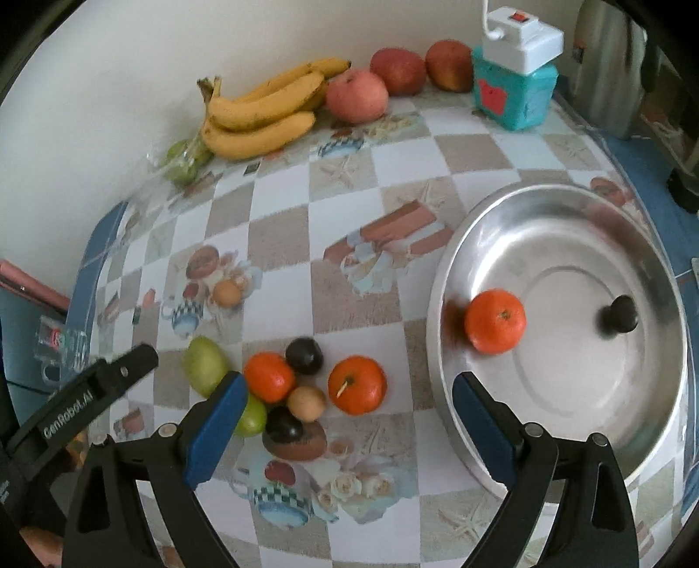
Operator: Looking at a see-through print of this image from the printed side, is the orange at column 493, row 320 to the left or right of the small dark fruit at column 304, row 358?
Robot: right
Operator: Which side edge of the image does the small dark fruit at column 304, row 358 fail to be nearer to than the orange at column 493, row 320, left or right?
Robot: right
